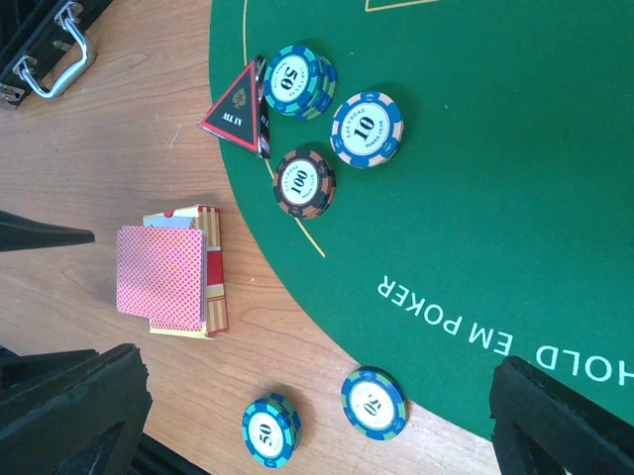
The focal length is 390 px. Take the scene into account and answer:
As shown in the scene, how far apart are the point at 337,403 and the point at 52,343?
359 millimetres

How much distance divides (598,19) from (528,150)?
0.06 m

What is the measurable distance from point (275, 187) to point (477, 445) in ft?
0.58

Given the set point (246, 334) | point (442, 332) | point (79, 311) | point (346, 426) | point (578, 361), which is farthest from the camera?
point (79, 311)

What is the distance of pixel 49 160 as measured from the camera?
0.43 m

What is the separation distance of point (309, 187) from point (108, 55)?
27.8 cm

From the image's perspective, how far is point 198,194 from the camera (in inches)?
11.67

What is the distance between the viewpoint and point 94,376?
7.1cm

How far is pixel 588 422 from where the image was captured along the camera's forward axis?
0.204 ft

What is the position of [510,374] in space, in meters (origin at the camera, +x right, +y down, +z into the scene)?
(0.041, 0.029, 0.081)

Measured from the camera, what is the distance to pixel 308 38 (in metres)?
0.24

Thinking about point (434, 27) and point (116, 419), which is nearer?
point (116, 419)

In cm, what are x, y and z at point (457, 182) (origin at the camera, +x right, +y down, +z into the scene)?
(6.9, -2.7, 19.3)

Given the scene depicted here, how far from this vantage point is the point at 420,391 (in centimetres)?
20.3

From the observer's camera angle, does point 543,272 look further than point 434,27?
No

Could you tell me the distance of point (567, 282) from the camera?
0.551 feet

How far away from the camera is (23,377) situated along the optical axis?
0.900ft

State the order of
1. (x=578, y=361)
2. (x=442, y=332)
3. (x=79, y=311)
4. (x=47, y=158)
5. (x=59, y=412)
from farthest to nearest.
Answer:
(x=47, y=158)
(x=79, y=311)
(x=442, y=332)
(x=578, y=361)
(x=59, y=412)

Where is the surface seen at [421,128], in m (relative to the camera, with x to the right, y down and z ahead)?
(0.054, -0.057, 0.202)

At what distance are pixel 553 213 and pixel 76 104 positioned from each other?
0.44 metres

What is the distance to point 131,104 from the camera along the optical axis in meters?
0.34

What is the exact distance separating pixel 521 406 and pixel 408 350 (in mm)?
131

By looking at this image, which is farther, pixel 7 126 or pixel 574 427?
pixel 7 126
